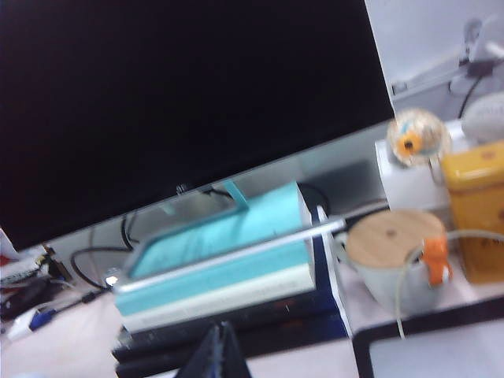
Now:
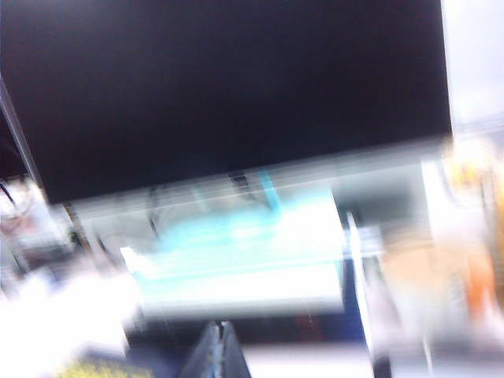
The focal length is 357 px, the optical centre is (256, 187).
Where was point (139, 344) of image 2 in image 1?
[127, 360]
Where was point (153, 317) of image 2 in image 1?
[137, 331]
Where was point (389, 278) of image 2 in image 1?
[352, 254]
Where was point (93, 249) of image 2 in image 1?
[70, 272]
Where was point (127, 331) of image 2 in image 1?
[113, 349]
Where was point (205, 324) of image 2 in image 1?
[188, 328]
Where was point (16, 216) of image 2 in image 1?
out of view
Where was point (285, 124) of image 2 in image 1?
[234, 122]
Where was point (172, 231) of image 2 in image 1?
[144, 242]
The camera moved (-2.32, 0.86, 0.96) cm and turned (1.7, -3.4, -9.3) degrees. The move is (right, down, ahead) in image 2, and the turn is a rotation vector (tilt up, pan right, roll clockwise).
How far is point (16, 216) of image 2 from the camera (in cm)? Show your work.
In image 1: out of view, so can't triangulate
Depth ≈ 84.1 cm
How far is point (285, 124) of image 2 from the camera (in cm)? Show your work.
In image 1: (234, 122)
Lens distortion: small
Corrected for the turn = (234, 122) rotated by (-1.7, 3.4, 9.3) degrees = (265, 132)
Shift in x = 265 − 285 = -20 px
Pixels from centre = 265 − 256 = 9 px
Depth = (focal length × move right − pixels from centre × move ahead) / shift = (357 × (-2.32) − 9 × 0.96) / (-20) = (-828.24 − 8.64) / (-20) = -836.88 / (-20) = 41.8 cm
